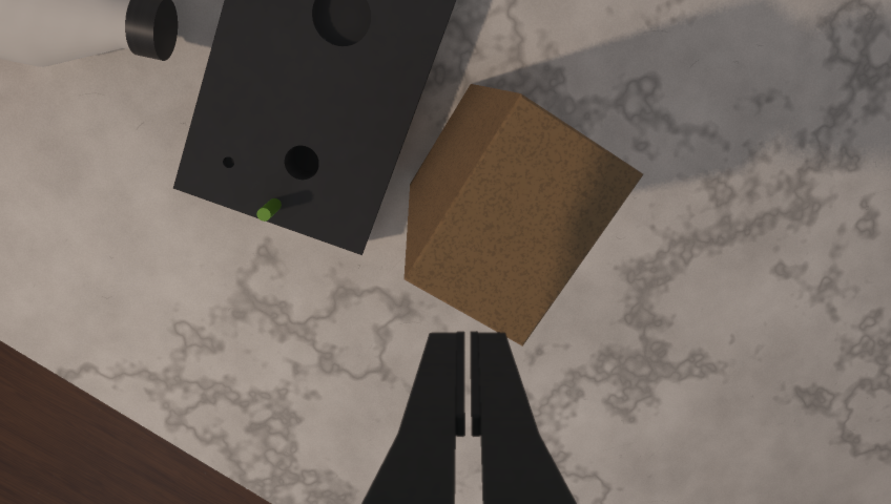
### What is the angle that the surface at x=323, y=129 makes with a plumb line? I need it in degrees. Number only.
90

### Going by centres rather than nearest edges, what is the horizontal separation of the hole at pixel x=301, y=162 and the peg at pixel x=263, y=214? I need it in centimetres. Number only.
2.7

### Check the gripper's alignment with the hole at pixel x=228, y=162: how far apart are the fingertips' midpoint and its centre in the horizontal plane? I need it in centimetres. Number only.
11.0

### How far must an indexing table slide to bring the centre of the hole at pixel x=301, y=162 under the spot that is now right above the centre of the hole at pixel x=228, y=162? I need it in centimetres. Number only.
3.8

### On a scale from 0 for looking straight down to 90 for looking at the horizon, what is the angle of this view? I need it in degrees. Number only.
17

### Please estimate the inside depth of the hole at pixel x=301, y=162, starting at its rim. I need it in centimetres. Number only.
2.8

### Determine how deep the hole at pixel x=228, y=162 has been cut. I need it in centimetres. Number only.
0.5

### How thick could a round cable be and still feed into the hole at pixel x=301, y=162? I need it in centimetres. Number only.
1.8

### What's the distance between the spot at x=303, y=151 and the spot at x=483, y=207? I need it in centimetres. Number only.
19.2

